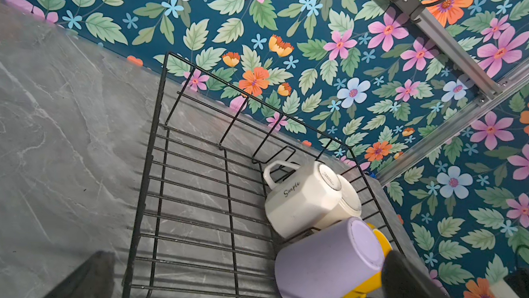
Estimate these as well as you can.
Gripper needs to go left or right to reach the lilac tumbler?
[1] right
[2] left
1
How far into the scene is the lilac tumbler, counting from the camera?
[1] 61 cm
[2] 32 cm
2
